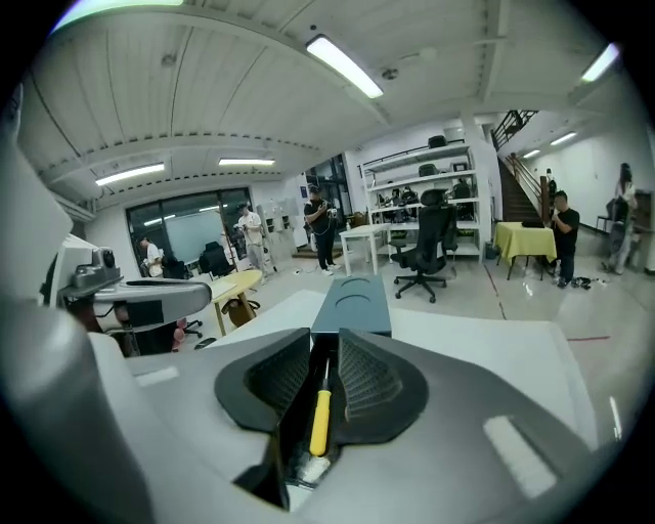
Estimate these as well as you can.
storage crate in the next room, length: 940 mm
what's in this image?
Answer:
A fisheye wrist view of a gripper with a yellow-handled tool between its black fingers, over a white table in a workshop-like room with several people in the background.
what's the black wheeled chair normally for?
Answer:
Sitting at a desk
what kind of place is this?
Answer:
An indoor lab or workshop
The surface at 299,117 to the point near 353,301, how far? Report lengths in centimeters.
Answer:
about 308 cm
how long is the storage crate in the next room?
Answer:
The storage crate is 940 mm long.
